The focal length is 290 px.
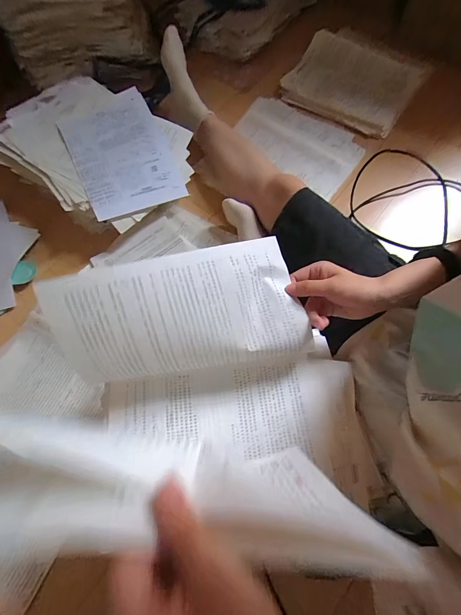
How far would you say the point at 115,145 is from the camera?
24.00 inches

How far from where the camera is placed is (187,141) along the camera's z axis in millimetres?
633

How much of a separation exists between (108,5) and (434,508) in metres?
1.090

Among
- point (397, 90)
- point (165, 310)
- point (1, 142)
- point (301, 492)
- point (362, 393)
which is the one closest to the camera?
point (301, 492)

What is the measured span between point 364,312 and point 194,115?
726mm

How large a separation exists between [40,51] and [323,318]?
943 mm

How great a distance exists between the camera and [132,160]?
23.57 inches

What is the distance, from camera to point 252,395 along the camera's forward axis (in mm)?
387

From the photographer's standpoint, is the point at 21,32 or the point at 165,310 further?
the point at 21,32

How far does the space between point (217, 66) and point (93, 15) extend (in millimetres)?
309

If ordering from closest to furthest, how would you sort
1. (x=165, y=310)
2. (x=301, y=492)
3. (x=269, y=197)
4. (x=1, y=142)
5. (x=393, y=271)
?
(x=301, y=492) → (x=165, y=310) → (x=393, y=271) → (x=269, y=197) → (x=1, y=142)

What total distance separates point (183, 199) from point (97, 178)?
6.81 inches

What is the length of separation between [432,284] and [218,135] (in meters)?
0.548

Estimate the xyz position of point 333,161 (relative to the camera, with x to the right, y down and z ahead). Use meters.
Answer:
(0.232, -0.330, 0.653)

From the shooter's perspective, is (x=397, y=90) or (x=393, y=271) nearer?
(x=393, y=271)

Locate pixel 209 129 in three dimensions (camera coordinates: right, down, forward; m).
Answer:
(-0.047, -0.402, 0.655)

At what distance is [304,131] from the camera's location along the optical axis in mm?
708

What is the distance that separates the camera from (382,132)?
27.02 inches

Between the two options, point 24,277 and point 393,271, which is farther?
point 24,277

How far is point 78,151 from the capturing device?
608mm

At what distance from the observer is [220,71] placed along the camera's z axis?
797 millimetres

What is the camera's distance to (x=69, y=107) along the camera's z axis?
2.149ft

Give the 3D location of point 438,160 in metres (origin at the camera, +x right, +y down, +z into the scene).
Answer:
(0.484, -0.341, 0.673)
